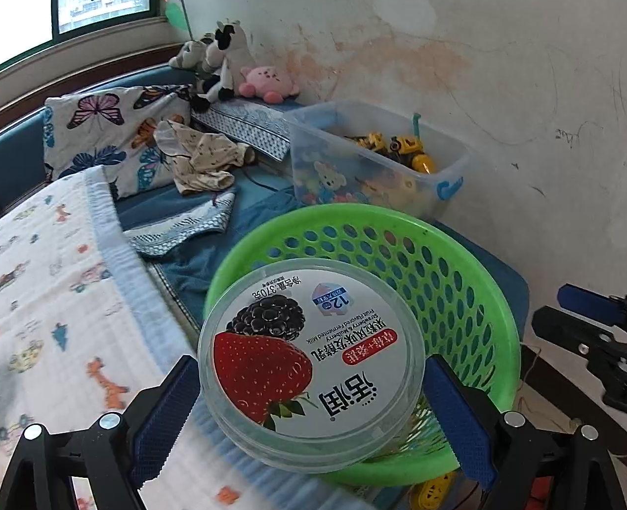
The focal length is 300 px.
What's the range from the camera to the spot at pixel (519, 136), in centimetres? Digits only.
59.1
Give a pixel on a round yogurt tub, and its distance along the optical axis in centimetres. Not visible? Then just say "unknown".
(311, 365), 10.2 cm
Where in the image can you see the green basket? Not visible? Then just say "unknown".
(459, 286)
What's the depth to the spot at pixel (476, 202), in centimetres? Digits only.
76.3
